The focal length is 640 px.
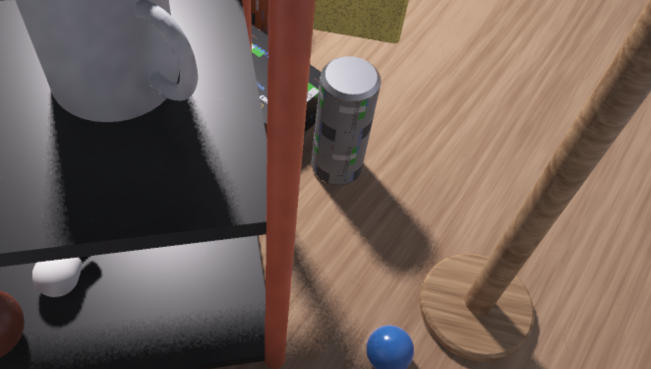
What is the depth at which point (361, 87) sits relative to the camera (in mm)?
547

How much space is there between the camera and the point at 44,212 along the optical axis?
345 millimetres

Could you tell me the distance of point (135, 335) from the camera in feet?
1.735

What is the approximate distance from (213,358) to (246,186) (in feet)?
0.716

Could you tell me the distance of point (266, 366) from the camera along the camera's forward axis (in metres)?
0.538

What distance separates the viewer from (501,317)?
56.8cm

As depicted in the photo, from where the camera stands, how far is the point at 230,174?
0.369 metres

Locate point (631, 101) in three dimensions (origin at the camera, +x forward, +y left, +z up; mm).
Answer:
(340, -159, 43)

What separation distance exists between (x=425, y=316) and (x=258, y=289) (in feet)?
0.489

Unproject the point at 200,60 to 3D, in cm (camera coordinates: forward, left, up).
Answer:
(42.0, 8.3, 8.2)

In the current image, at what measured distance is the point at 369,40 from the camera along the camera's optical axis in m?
0.775

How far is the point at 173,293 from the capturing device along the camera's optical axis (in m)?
0.553

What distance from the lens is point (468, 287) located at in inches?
22.89

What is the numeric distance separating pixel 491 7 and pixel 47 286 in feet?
2.044

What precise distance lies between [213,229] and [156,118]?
87mm

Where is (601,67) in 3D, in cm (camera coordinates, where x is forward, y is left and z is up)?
(78.0, -32.9, 14.0)
